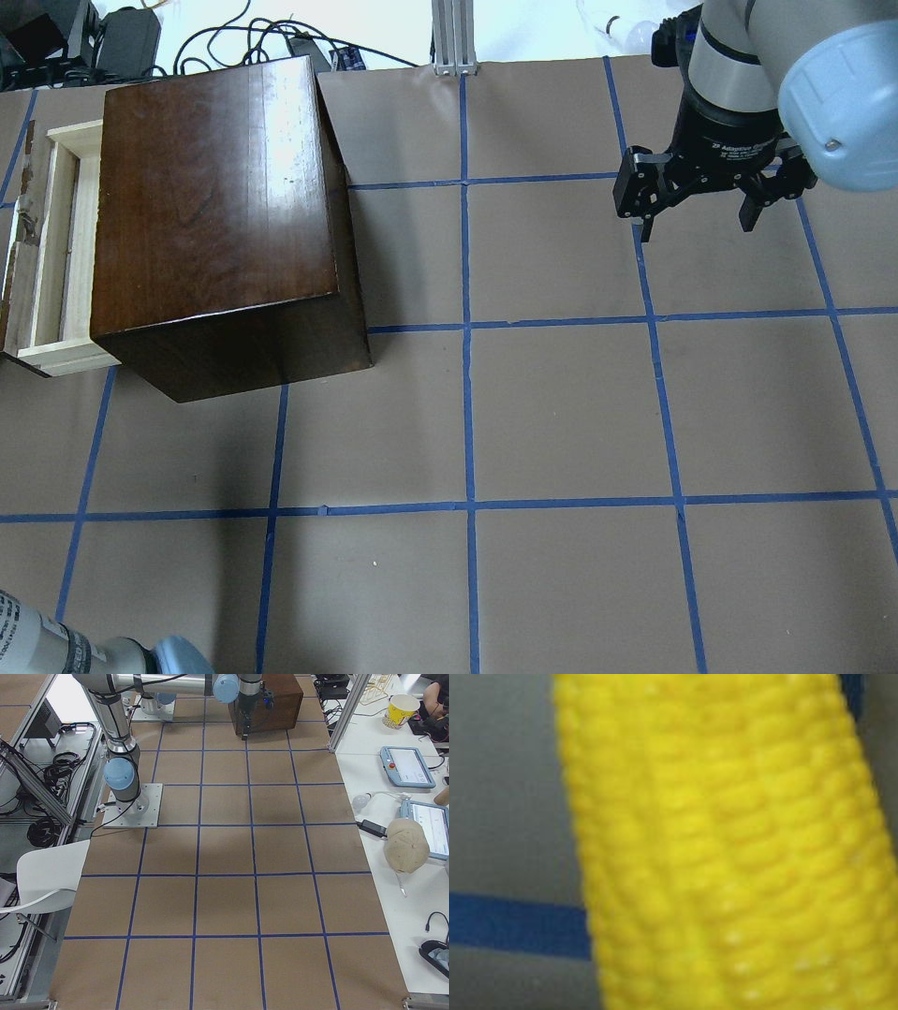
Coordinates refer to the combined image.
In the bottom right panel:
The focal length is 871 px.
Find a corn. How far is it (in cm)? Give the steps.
Location: (748, 881)
Opposite edges: (577, 848), (868, 772)
Size in pixels = sqrt((868 - 577)^2 + (848 - 772)^2) = 301 px
True size ≈ 4.2 cm
Distance from the camera = focal length * true size / size in pixels = 871 * 4.2 / 301 = 12.2 cm
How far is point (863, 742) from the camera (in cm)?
15.4
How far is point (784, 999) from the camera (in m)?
0.114
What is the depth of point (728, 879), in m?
0.111
